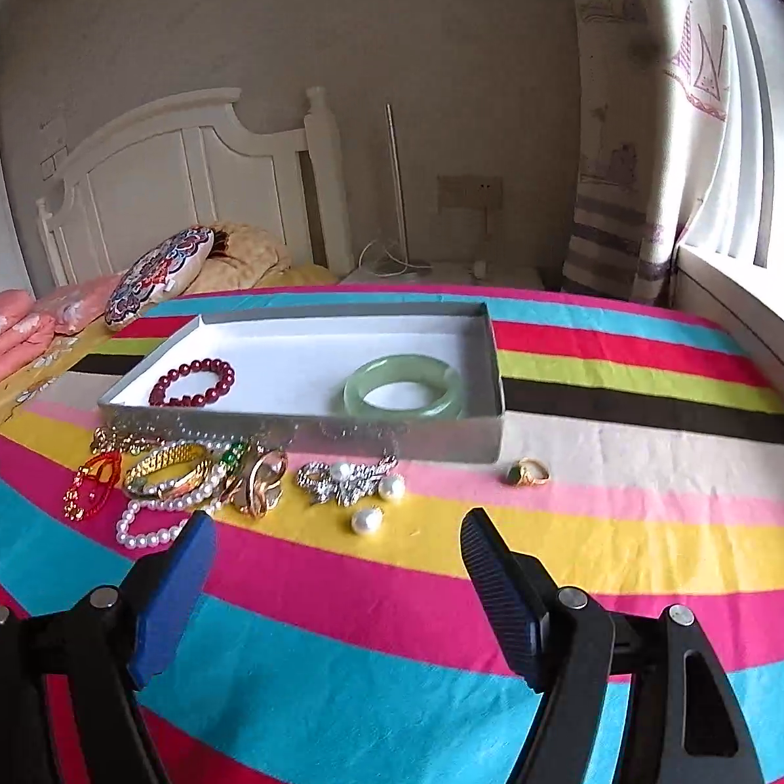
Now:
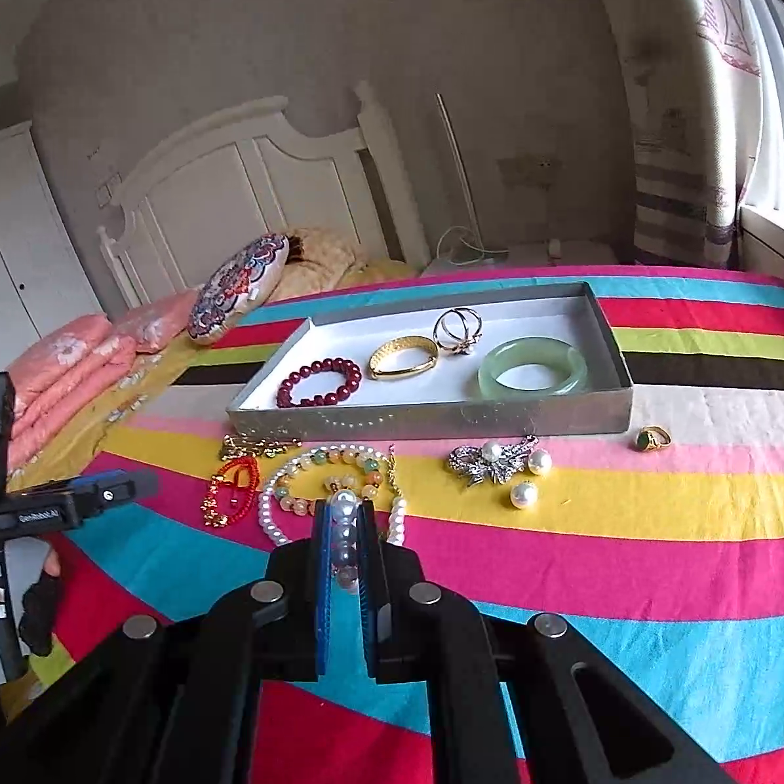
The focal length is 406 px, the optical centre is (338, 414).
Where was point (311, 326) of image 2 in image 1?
[200, 324]
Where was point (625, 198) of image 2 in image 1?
[561, 228]
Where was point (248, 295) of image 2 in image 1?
[164, 286]
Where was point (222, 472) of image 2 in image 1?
[89, 464]
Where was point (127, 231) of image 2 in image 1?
[64, 207]
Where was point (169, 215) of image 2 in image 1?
[106, 196]
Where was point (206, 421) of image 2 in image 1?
[85, 412]
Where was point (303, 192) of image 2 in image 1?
[237, 187]
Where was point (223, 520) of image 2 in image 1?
[80, 513]
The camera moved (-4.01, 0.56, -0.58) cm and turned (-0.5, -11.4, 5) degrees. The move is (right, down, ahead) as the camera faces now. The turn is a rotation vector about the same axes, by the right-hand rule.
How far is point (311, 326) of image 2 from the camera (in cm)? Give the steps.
Match in image 1: (200, 324)
Lens distortion: too large to triangulate
Estimated depth ≈ 43.2 cm
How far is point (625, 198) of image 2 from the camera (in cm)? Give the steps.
Match in image 1: (561, 228)
Lens distortion: too large to triangulate
Estimated depth ≈ 75.2 cm
